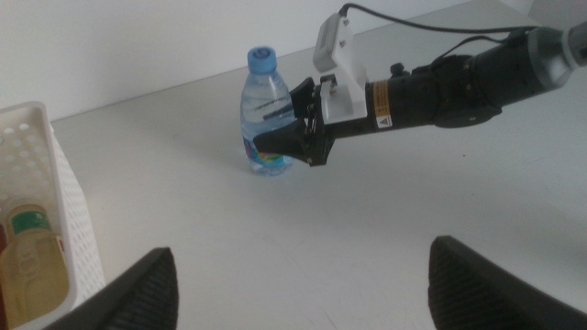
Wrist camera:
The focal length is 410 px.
nearer the camera, the pale-yellow drink bottle at <33, 265> or the spot at <83, 67> ... the pale-yellow drink bottle at <33, 265>
closer to viewer the spot at <332, 61> vs the spot at <217, 250> ... the spot at <332, 61>
spatial distance the pale-yellow drink bottle at <33, 265> to the spot at <83, 67> ... 13 inches
range to the spot at <397, 119> ... 16 inches
depth of the spot at <515, 227> ... 19 inches
the spot at <40, 277> z distance from camera ... 15 inches
range to the spot at <383, 97> ... 16 inches
